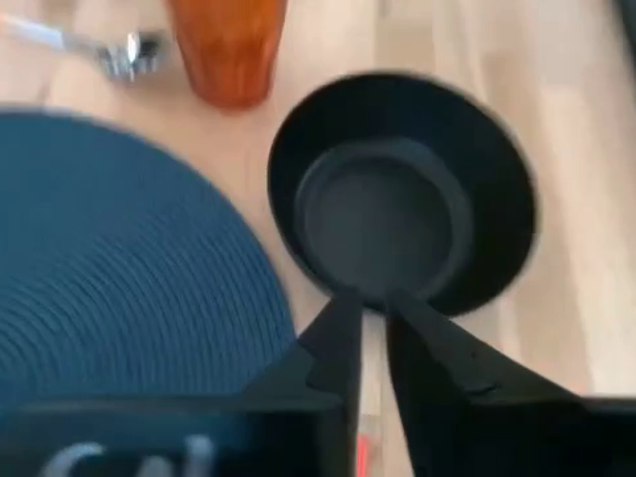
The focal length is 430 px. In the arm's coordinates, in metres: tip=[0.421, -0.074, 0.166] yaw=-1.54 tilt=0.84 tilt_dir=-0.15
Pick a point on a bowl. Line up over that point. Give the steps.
Bowl: pixel (403, 192)
Where the gripper would land: (286, 393)
Offset right in the image ≈ 0.083 m
Offset up in the image ≈ 0.148 m
Image right, in the arm's axes = (cos(yaw), sin(yaw)) = (cos(-1.54), sin(-1.54)) = (0.031, -1.000)
Image up, in the arm's axes = (-sin(yaw), cos(yaw)) = (1.000, 0.031)
Move = offset right · image right + offset up · image up = 0.083 · (0.031, -1.000) + 0.148 · (1.000, 0.031) = (0.151, -0.078) m
Goal = tip + move = (0.421, -0.074) + (0.151, -0.078) = (0.572, -0.152) m
Length of the move = √(0.151² + (-0.078)²) = 0.170 m
Lined up before moving (within 0.02 m)? 0.170 ≥ 0.02, so no
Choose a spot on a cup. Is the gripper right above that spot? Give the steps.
Cup: pixel (228, 48)
Where the gripper would land: (286, 393)
Offset right in the image ≈ -0.056 m
Offset up in the image ≈ 0.208 m
Image right, in the arm's axes = (cos(yaw), sin(yaw)) = (cos(-1.54), sin(-1.54)) = (0.031, -1.000)
Image up, in the arm's axes = (-sin(yaw), cos(yaw)) = (1.000, 0.031)
Move = offset right · image right + offset up · image up = -0.056 · (0.031, -1.000) + 0.208 · (1.000, 0.031) = (0.206, 0.062) m
Goal = tip + move = (0.421, -0.074) + (0.206, 0.062) = (0.627, -0.012) m
Length of the move = √(0.206² + 0.062²) = 0.215 m
Lined up (within 0.02 m)? 0.215 ≥ 0.02, so no
